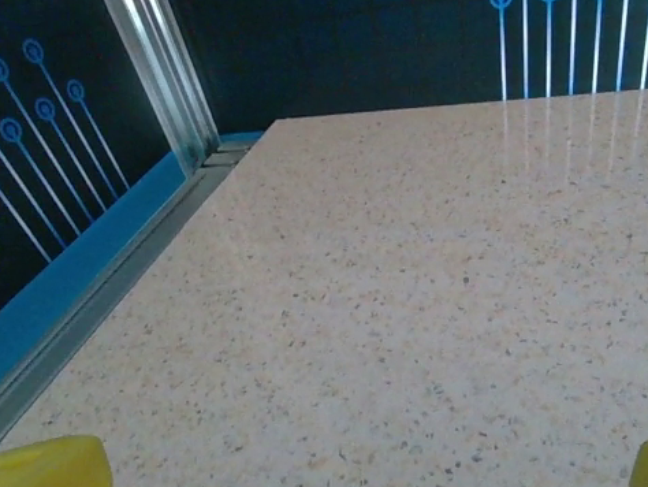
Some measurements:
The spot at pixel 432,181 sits 39 centimetres from the camera.
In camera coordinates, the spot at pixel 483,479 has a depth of 20 centimetres.
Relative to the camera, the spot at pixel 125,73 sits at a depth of 53 centimetres.
